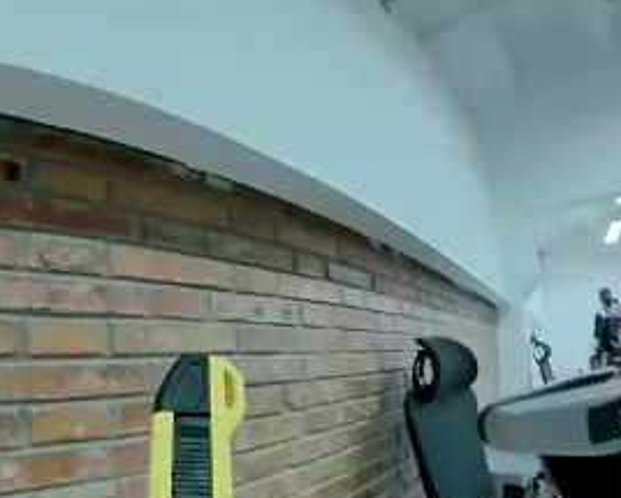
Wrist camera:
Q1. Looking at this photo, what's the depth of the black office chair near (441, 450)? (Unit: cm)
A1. ~81.2 centimetres

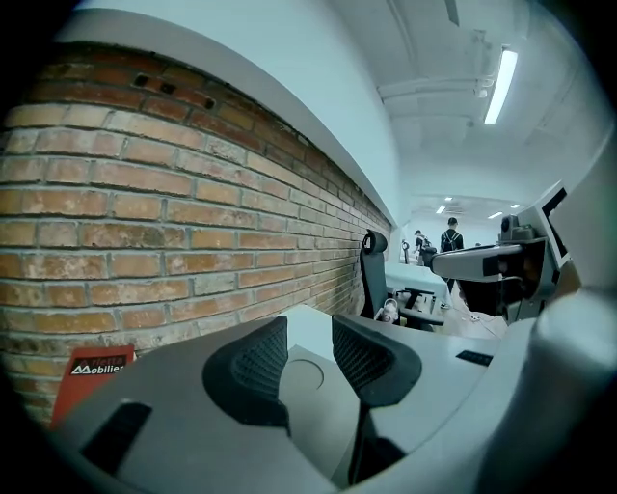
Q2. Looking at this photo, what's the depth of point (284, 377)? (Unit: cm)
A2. ~20.1 centimetres

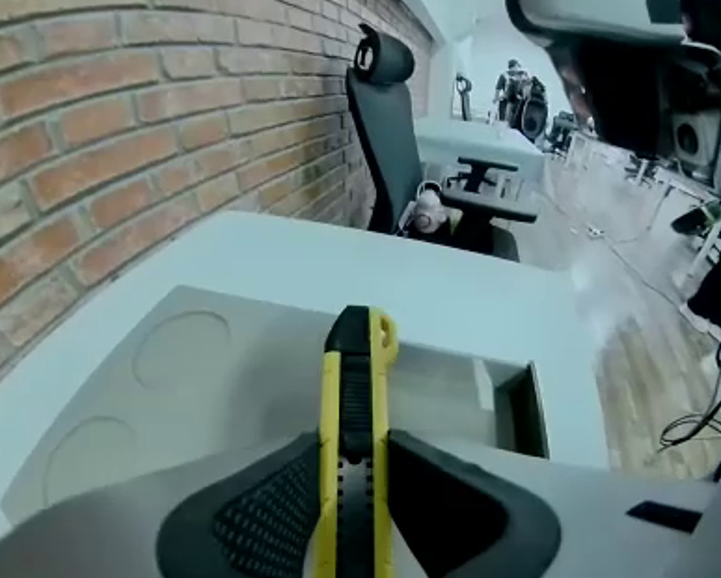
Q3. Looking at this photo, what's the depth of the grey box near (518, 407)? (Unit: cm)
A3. ~18.7 centimetres

